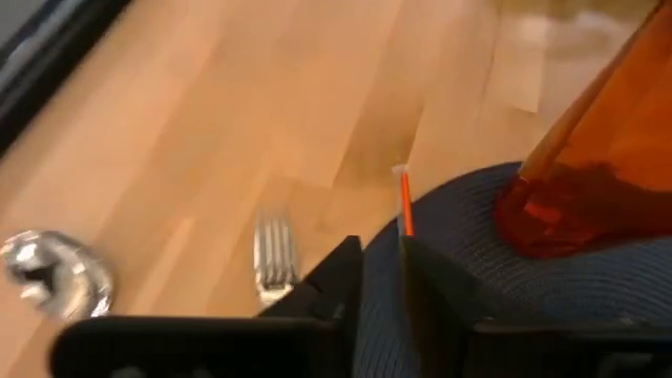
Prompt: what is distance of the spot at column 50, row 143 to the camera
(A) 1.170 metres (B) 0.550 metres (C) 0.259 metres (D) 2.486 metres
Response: C

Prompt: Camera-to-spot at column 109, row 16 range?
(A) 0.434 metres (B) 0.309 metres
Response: B

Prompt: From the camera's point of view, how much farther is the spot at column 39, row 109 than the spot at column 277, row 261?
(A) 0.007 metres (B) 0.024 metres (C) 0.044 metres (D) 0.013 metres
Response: C

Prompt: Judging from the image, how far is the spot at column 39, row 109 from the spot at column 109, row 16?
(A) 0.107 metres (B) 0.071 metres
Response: A

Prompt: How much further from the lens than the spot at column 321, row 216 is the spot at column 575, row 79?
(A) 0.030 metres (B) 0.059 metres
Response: B

